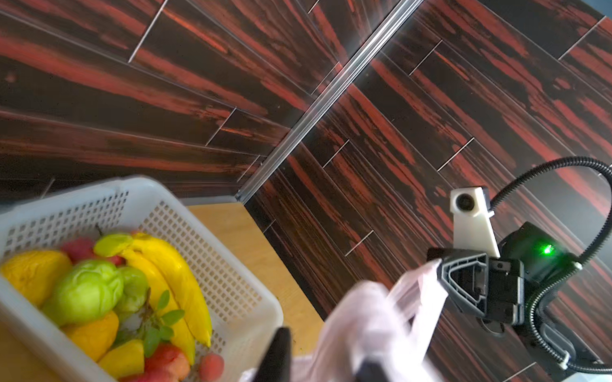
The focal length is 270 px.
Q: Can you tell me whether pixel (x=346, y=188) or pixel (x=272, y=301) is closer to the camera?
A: pixel (x=272, y=301)
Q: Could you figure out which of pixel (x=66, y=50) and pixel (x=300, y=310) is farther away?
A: pixel (x=300, y=310)
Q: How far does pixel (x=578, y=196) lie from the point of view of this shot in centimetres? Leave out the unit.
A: 56.8
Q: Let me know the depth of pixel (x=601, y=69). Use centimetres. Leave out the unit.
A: 54.9
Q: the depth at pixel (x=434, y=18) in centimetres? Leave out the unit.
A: 68.8
